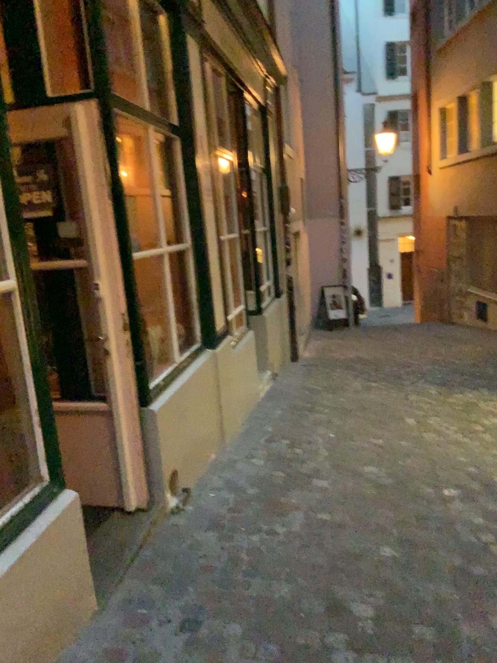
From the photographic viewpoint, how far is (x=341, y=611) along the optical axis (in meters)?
2.13

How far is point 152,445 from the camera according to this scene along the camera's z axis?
2916 mm

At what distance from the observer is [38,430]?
1.99 metres

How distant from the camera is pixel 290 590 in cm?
227

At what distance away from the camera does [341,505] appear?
3.10 metres

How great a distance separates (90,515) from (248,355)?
2293 millimetres

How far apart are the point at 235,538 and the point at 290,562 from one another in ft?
1.12

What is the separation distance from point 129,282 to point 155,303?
1121mm

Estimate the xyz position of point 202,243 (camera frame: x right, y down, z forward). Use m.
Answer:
(-0.33, -0.58, 3.95)

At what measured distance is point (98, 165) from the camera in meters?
2.56

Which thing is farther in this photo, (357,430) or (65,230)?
(357,430)

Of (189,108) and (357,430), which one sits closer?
(189,108)

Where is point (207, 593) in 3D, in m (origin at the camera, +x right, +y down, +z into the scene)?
(-0.17, 1.11, 2.26)

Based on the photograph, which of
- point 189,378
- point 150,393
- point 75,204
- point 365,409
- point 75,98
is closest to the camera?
point 75,98

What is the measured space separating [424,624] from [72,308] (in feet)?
7.14

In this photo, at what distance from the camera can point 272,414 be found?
4.92 meters

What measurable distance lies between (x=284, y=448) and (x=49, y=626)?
2.44 meters

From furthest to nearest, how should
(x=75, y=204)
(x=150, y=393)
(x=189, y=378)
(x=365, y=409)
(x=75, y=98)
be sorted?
(x=365, y=409) > (x=189, y=378) > (x=150, y=393) > (x=75, y=204) > (x=75, y=98)

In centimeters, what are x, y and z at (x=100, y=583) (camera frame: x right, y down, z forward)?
(-63, 111, 233)

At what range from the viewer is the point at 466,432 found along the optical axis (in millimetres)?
4324

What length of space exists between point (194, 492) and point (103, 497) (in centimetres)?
58

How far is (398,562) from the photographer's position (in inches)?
98.0

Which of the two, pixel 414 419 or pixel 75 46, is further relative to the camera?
pixel 414 419
